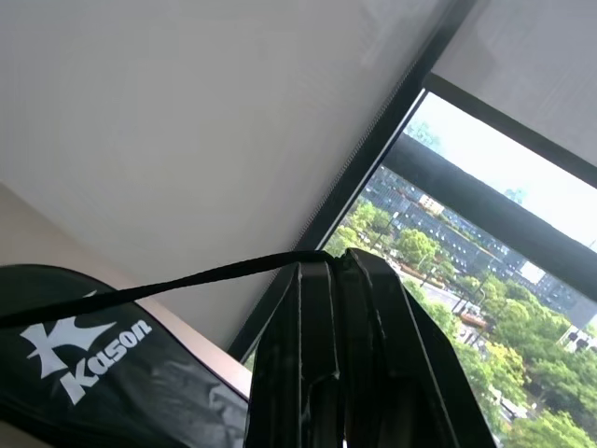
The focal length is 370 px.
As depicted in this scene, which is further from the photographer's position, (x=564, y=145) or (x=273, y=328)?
(x=564, y=145)

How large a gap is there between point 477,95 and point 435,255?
1.323 ft

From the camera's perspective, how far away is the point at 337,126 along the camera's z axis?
87.6cm

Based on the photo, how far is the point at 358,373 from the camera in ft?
0.216

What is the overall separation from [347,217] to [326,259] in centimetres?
89.6

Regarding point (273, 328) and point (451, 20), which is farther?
point (451, 20)

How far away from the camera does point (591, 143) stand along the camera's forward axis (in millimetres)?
797

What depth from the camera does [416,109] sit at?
0.914 meters

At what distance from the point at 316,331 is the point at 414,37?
96.9 cm

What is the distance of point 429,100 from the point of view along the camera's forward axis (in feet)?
2.964

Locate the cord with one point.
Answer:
[187, 278]

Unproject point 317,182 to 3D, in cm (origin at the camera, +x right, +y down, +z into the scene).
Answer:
(5.5, -10.6, 91.0)

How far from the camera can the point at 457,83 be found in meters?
0.870

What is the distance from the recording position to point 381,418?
0.062 m

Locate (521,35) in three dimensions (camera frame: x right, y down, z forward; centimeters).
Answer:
(50.9, -42.8, 81.2)

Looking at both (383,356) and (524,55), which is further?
(524,55)

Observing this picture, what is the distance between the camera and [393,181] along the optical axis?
3.121ft

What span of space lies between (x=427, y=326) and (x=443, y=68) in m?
0.960
